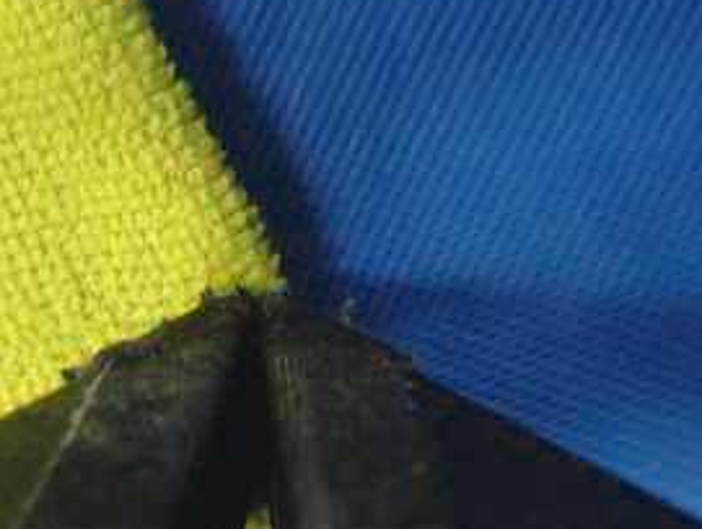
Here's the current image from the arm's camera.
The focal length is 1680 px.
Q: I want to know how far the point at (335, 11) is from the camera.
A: 142 mm
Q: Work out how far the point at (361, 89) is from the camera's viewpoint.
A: 143 mm
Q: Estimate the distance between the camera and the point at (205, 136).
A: 158 mm
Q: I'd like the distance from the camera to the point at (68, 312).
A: 157 mm
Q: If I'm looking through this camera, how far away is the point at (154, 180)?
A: 157 mm
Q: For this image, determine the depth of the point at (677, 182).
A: 144 mm
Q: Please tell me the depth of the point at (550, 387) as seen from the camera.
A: 153 mm
